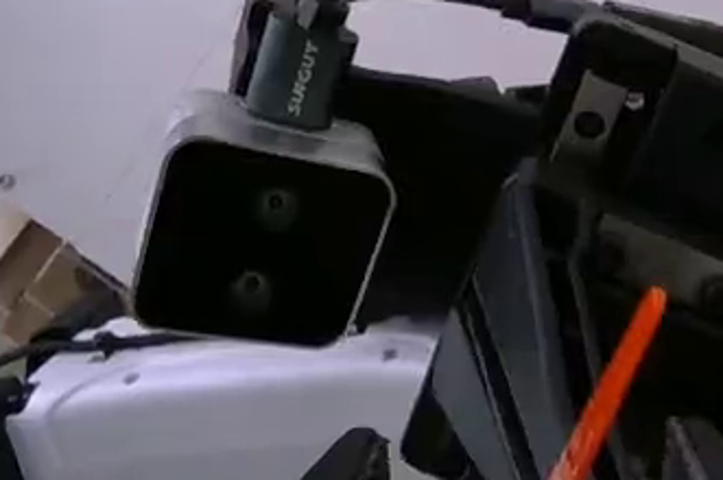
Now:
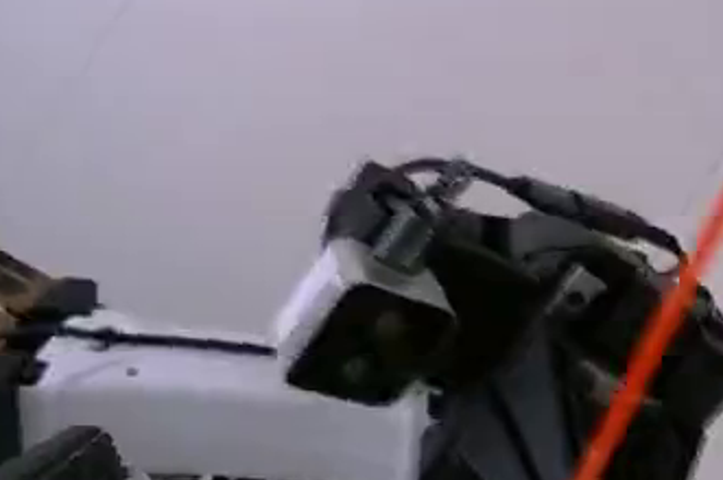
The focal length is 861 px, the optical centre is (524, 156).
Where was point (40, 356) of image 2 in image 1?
moved
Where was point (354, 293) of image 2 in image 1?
moved
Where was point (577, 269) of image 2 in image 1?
moved
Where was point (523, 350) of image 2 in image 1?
moved
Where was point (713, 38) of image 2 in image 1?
out of view
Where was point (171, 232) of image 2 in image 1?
hidden
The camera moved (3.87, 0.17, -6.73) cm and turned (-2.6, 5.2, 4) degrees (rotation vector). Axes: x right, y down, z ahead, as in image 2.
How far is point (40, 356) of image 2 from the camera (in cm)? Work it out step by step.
In image 1: it moved, so can't triangulate
Depth ≈ 36.9 cm
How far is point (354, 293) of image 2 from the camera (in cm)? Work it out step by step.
In image 1: it moved, so can't triangulate
Depth ≈ 24.1 cm
